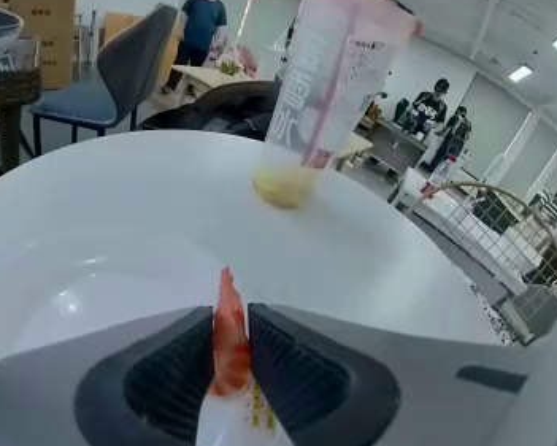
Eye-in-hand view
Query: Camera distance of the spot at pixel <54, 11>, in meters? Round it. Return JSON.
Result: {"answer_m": 0.88}
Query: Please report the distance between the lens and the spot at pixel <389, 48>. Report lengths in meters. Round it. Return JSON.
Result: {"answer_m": 0.13}
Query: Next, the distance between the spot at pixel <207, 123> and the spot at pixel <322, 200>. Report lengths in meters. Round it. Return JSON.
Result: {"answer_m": 0.64}
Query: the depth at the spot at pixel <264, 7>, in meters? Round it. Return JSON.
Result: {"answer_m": 3.64}
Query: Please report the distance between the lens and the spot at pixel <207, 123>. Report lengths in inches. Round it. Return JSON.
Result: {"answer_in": 29}
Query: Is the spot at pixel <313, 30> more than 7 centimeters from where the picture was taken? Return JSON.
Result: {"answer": true}
